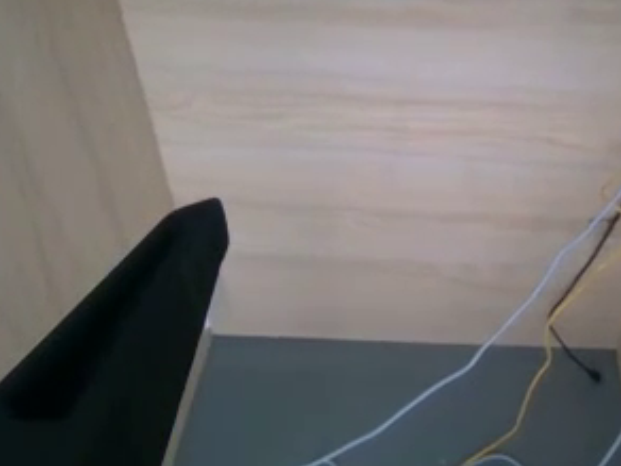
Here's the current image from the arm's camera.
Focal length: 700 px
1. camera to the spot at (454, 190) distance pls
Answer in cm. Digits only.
102.2
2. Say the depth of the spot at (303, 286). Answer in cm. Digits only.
120.6
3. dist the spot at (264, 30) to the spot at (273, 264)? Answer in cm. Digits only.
40.8
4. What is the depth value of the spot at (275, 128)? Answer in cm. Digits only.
99.5
